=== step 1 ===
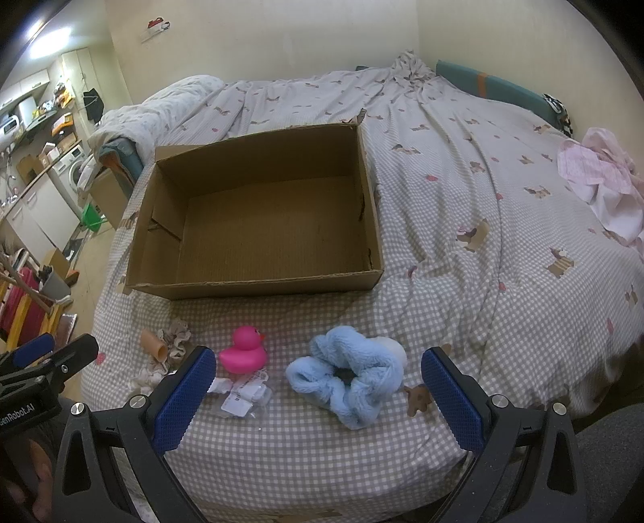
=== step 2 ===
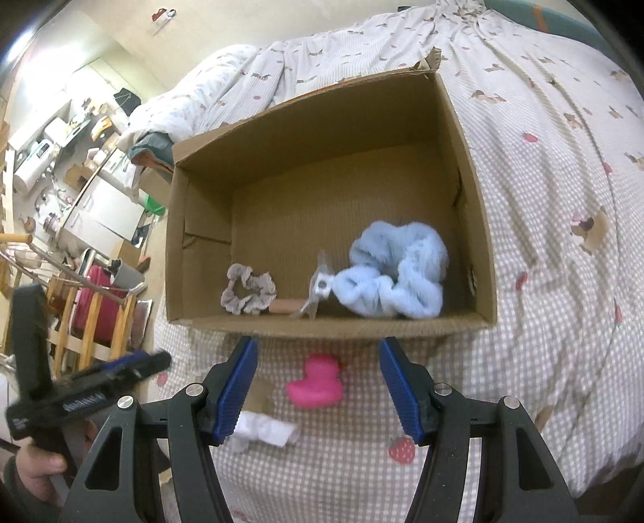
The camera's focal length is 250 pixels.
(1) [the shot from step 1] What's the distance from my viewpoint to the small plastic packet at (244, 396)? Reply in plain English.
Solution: The camera depth at the small plastic packet at (244, 396) is 8.2 inches.
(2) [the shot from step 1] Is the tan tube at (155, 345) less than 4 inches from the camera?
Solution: No.
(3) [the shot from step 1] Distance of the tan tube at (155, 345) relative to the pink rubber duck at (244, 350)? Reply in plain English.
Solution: Measured in 3D, the distance from the pink rubber duck at (244, 350) to the tan tube at (155, 345) is 4.4 inches.
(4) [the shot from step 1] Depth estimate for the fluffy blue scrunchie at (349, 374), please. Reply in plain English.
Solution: Looking through the camera, the fluffy blue scrunchie at (349, 374) is about 7.9 inches away.
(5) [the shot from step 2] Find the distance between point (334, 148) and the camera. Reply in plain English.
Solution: Relative to the camera, point (334, 148) sits at a depth of 9.4 inches.
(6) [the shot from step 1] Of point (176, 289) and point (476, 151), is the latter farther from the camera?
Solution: Yes.
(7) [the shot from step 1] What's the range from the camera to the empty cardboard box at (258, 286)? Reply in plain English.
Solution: The depth of the empty cardboard box at (258, 286) is 8.9 inches.
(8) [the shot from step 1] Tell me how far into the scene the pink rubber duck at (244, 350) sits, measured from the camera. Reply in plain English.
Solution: The pink rubber duck at (244, 350) lies at roughly 8.9 inches from the camera.
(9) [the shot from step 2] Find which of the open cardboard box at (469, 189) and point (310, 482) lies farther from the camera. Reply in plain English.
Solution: From the camera's viewpoint, the farther of the open cardboard box at (469, 189) and point (310, 482) is point (310, 482).
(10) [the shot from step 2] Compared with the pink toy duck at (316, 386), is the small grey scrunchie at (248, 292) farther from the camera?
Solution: Yes.
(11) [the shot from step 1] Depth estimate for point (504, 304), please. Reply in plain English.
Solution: The range from the camera to point (504, 304) is 8.4 inches.
